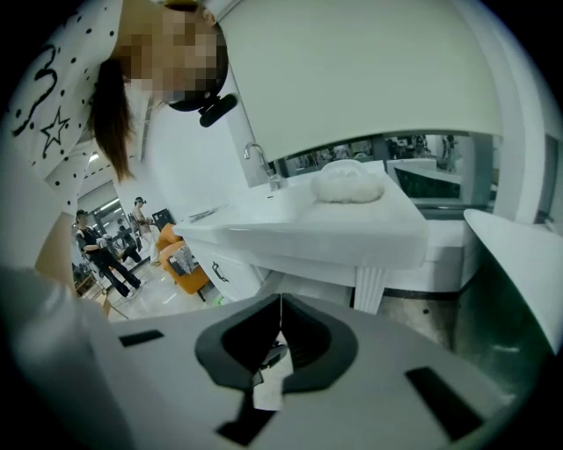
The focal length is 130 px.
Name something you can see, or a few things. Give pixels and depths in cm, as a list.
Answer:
- white sink counter [352,234]: 13.1 cm
- orange chair [190,284]: 99.8 cm
- white cloth [349,183]: 25.5 cm
- faucet [265,161]: 62.5 cm
- black handle [216,273]: 60.3 cm

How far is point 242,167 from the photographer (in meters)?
0.823

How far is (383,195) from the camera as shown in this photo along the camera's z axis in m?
0.233

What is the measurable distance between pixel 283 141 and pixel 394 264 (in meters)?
0.877

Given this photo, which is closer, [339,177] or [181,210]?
[339,177]

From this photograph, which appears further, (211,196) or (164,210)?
(164,210)

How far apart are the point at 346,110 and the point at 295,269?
770mm

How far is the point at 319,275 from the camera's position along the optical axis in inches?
9.68

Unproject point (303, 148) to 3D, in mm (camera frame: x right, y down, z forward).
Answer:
(121, -466, 727)

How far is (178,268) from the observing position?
0.906m

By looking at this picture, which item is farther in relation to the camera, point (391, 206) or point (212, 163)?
point (212, 163)

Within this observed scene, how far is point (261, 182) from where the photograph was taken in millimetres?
968

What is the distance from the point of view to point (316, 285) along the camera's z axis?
39.1cm

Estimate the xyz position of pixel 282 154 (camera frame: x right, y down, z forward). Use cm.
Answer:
(-0.1, -47.7, 81.3)

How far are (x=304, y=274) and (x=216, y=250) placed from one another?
0.368 m

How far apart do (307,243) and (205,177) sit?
51.04 inches

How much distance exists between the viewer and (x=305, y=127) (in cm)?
65.1

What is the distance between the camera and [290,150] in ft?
2.532
